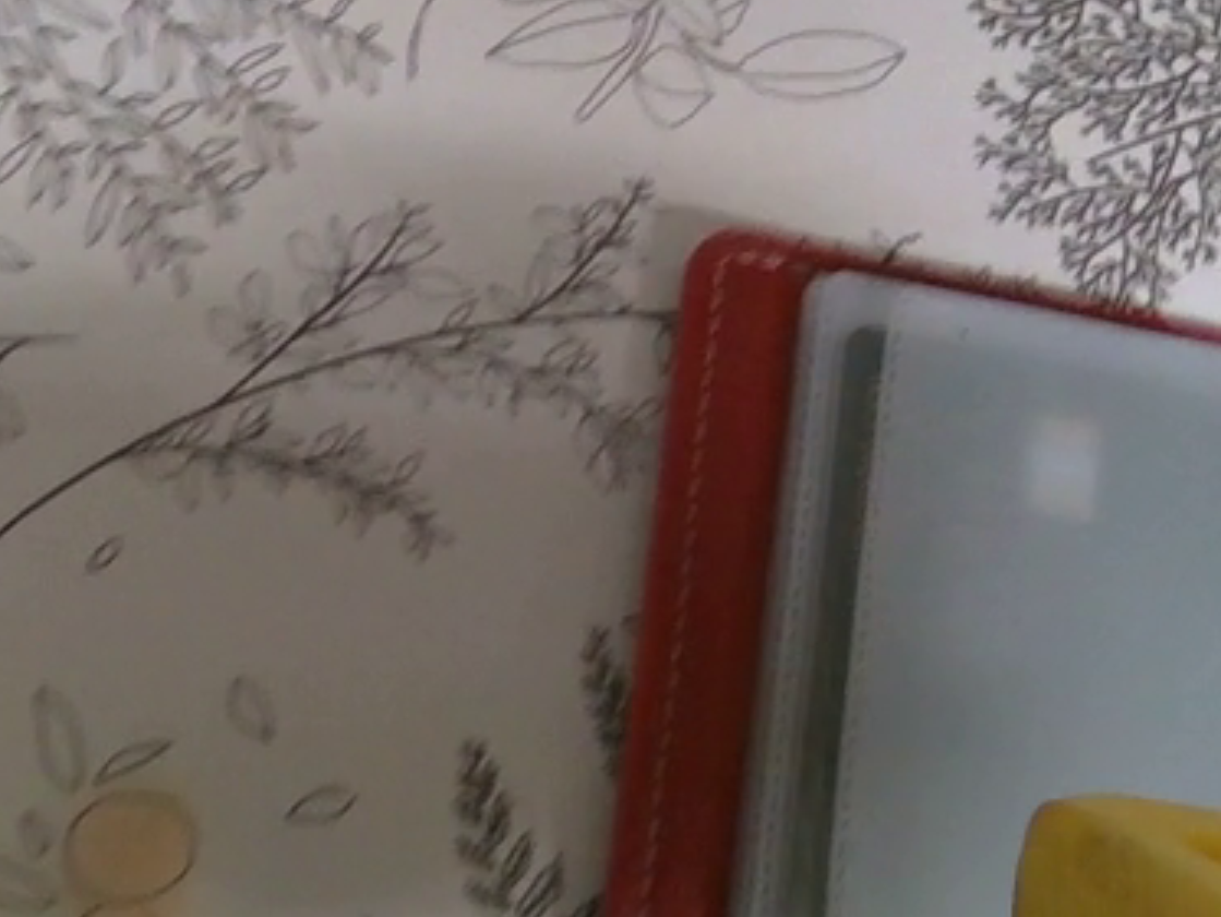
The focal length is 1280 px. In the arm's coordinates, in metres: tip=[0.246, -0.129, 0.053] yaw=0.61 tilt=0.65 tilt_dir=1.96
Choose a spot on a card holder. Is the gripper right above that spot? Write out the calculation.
Card holder: pixel (1062, 578)
Spot straight below the gripper: (417, 780)
Gap right in the picture ≈ 0.073 m
Gap up in the picture ≈ 0.020 m
Picture right, in the arm's axes = (cos(yaw), sin(yaw)) = (cos(0.61), sin(0.61)) = (0.820, 0.573)
Picture up, in the arm's axes = (-sin(yaw), cos(yaw)) = (-0.573, 0.820)
Move = gap right · picture right + gap up · picture up = 0.073 · (0.820, 0.573) + 0.020 · (-0.573, 0.820) = (0.048, 0.058) m
New position = tip + move = (0.246, -0.129) + (0.048, 0.058) = (0.294, -0.071) m
Distance to move = √(0.048² + 0.058²) = 0.075 m
Lined up (within 0.02 m)? 0.075 ≥ 0.02, so no
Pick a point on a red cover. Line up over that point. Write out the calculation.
Red cover: pixel (744, 296)
Spot straight below the gripper: (417, 780)
Gap right in the picture ≈ 0.036 m
Gap up in the picture ≈ 0.051 m
Picture right, in the arm's axes = (cos(yaw), sin(yaw)) = (cos(0.61), sin(0.61)) = (0.820, 0.573)
Picture up, in the arm's axes = (-sin(yaw), cos(yaw)) = (-0.573, 0.820)
Move = gap right · picture right + gap up · picture up = 0.036 · (0.820, 0.573) + 0.051 · (-0.573, 0.820) = (0.000, 0.062) m
New position = tip + move = (0.246, -0.129) + (0.000, 0.062) = (0.246, -0.067) m
Distance to move = √(0.000² + 0.062²) = 0.062 m
Lined up to begin with (within 0.02 m)? 0.062 ≥ 0.02, so no
